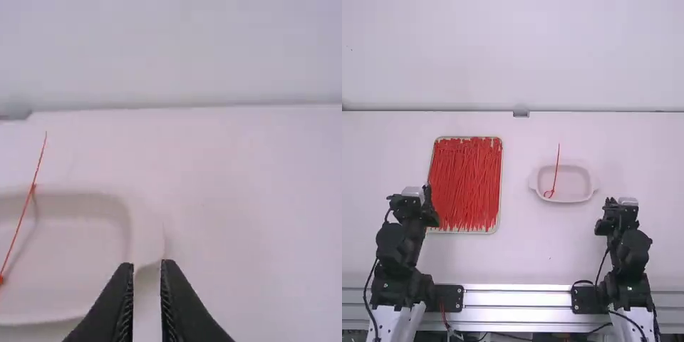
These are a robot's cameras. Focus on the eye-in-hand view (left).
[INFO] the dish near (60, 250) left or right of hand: Left
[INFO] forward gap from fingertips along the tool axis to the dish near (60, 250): 15.6 centimeters
